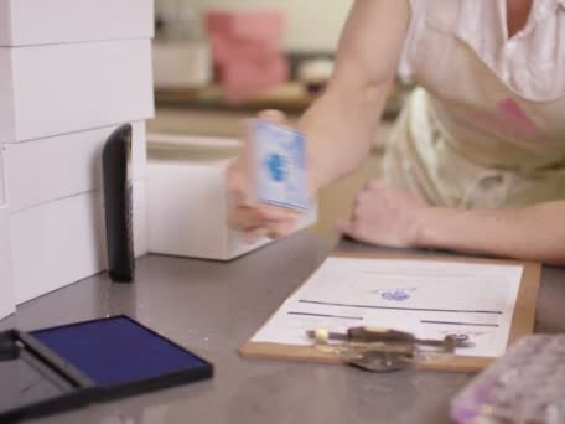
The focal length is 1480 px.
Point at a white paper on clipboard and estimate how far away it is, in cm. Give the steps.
Location: (403, 301)
Opposite edges: (269, 319), (517, 296)
Span in the image = sqrt((517 - 269)**2 + (319 - 296)**2) = 249 px
Physical span ~ 22.2 cm
Distance from the camera = focal length * physical span / span in the image = 1480 * 22.2 / 249 = 132.0 cm
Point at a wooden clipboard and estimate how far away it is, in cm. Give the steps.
Location: (437, 365)
Opposite edges: (239, 350), (537, 295)
Span in the image = sqrt((537 - 239)**2 + (350 - 295)**2) = 303 px
Physical span ~ 25.2 cm
Distance from the camera = focal length * physical span / span in the image = 1480 * 25.2 / 303 = 123.1 cm
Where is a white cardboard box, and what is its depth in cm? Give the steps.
Location: (195, 200)
Opposite edges: (162, 135), (224, 259)
Span in the image = sqrt((224 - 162)**2 + (259 - 135)**2) = 139 px
Physical span ~ 14.0 cm
Distance from the camera = focal length * physical span / span in the image = 1480 * 14.0 / 139 = 149.1 cm
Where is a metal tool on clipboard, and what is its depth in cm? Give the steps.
Location: (384, 347)
Opposite edges: (315, 345), (472, 345)
Span in the image = 472 - 315 = 157 px
Physical span ~ 12.6 cm
Distance from the camera = focal length * physical span / span in the image = 1480 * 12.6 / 157 = 118.8 cm
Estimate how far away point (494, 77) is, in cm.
155.4
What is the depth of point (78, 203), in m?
1.409
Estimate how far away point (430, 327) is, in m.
1.249
